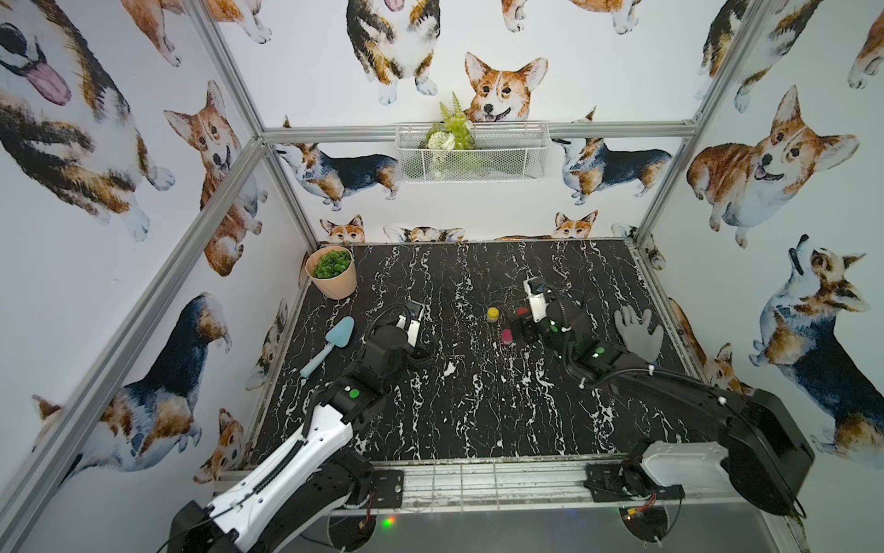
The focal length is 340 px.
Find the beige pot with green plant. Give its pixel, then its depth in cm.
(331, 269), 101.5 cm
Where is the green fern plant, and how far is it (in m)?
(456, 132), 0.841 m
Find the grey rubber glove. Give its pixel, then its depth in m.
(643, 343), 0.966 m
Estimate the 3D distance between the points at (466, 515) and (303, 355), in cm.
58.7
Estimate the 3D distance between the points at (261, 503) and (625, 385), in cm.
54.0
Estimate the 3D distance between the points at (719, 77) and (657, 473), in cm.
91.9
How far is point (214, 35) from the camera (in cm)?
75.1
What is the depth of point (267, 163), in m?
0.981
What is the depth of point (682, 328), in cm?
106.4
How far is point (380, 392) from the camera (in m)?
0.579
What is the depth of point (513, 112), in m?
0.938
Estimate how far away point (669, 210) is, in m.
1.135
